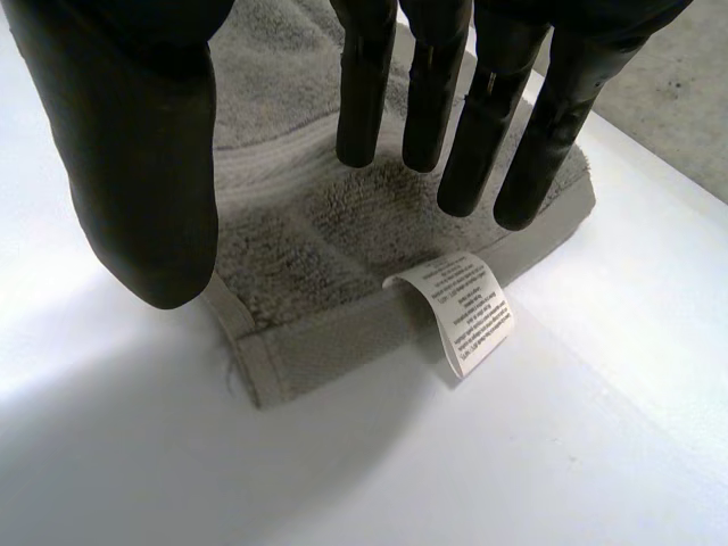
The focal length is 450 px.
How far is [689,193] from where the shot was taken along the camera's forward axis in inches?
20.77

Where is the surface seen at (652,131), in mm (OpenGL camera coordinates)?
(389, 184, -591)

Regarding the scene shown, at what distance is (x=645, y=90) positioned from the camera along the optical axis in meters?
0.581

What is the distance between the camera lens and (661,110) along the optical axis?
57.9 cm

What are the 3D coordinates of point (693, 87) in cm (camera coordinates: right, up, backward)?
(41.5, 22.7, -55.2)

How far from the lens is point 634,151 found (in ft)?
1.838

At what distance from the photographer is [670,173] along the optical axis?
0.555 metres

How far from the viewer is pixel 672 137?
580 millimetres

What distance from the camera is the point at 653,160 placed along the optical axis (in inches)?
22.37

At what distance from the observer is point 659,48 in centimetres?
55.9

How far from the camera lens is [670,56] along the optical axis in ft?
1.821
